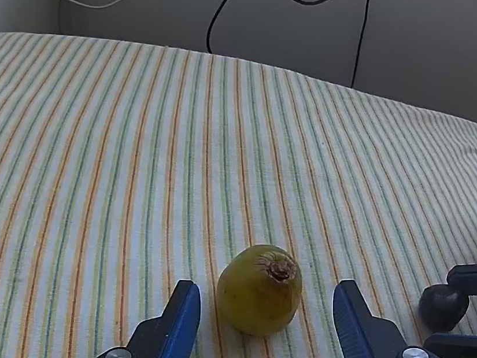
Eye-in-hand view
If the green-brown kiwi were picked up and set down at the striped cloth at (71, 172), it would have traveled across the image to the left.
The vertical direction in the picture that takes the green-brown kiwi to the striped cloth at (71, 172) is up.
